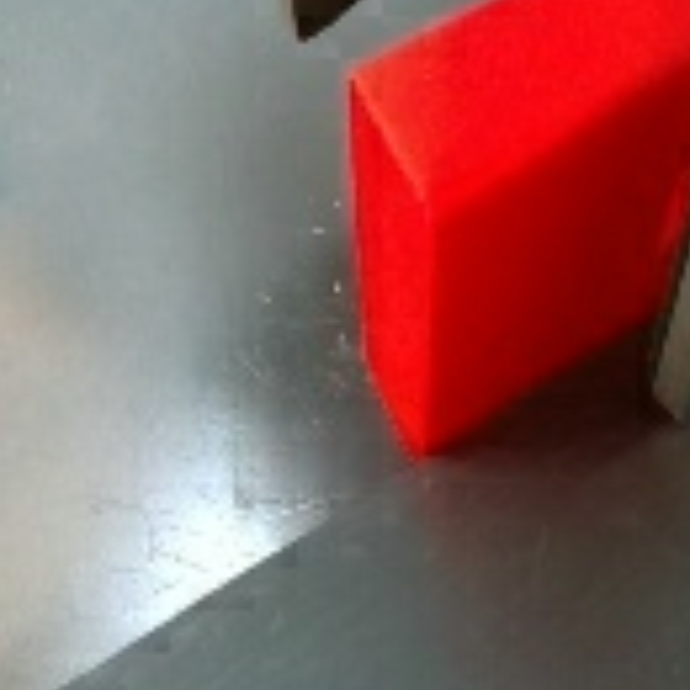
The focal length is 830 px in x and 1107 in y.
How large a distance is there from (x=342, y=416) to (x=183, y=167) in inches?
2.45

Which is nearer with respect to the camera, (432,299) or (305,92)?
(432,299)

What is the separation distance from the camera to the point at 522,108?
114 millimetres

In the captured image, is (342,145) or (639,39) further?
(342,145)

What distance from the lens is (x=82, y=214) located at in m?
0.192

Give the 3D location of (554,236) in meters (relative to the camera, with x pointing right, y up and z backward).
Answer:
(0.032, 0.012, -0.123)

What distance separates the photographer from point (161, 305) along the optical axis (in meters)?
0.181

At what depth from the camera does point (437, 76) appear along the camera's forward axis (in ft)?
0.383

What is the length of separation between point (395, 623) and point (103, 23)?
152mm

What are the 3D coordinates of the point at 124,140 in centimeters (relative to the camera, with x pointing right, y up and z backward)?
(-5.1, 3.6, -20.1)

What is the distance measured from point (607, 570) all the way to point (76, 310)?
12.2cm

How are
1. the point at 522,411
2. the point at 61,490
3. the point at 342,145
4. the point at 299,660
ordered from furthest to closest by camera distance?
the point at 342,145, the point at 61,490, the point at 522,411, the point at 299,660

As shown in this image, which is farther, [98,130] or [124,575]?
[98,130]

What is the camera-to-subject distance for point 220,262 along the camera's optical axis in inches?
7.27

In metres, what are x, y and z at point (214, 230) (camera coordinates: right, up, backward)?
(-0.028, 0.019, -0.188)

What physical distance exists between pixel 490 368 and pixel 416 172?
3.4 cm

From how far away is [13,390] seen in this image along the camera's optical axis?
17.5cm

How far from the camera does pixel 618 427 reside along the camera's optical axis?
131 millimetres

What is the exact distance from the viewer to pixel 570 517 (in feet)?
0.383

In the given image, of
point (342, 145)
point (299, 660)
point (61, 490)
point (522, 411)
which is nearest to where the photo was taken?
point (299, 660)

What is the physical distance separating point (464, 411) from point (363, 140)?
39mm

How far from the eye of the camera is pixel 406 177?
4.36 inches

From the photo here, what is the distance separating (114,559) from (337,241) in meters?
0.067
